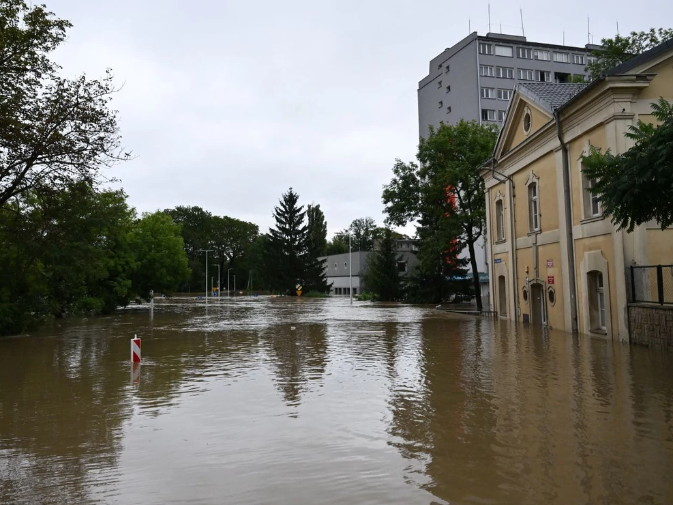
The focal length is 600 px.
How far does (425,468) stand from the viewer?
6.25m

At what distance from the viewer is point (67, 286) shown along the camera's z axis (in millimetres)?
36610

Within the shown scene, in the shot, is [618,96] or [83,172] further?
[83,172]

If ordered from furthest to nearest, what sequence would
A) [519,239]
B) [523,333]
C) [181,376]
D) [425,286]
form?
[425,286]
[519,239]
[523,333]
[181,376]

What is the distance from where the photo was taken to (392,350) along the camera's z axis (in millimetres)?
17286

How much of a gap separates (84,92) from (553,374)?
2093 centimetres

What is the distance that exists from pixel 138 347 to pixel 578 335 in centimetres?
1418

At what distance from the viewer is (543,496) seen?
5.33 metres

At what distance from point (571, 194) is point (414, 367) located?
35.5 feet

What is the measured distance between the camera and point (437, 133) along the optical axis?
41.2 metres

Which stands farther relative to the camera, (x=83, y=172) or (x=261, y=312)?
(x=261, y=312)

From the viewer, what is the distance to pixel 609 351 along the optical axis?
15965 millimetres

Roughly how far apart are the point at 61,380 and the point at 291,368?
4952mm

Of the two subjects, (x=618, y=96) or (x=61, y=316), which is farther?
(x=61, y=316)

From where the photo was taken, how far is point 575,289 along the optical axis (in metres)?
21.1

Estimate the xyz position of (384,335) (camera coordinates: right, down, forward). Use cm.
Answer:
(178, 310, 2246)

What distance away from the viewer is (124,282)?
4547 centimetres

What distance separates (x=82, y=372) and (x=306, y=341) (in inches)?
328

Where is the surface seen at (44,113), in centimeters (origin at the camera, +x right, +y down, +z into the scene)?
(-1146, -545, 2322)

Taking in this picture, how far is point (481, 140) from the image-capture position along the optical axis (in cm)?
3981

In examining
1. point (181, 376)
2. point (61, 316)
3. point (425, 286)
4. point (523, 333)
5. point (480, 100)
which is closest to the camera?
point (181, 376)

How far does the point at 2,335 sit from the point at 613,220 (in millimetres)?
23150

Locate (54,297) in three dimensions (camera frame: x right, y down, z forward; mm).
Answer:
(-16891, 2723, 35478)
